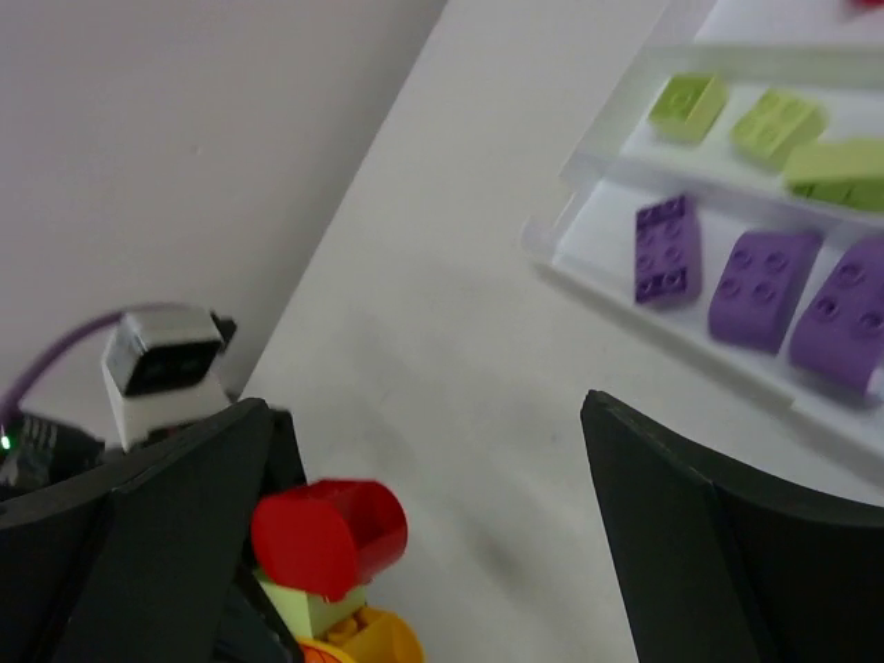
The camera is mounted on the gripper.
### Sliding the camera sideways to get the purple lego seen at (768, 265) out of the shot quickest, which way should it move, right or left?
left

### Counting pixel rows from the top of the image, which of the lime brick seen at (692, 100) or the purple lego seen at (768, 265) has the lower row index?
the lime brick

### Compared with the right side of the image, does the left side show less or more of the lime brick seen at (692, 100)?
less

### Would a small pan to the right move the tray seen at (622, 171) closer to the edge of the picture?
no

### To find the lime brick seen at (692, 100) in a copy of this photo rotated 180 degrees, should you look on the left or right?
left

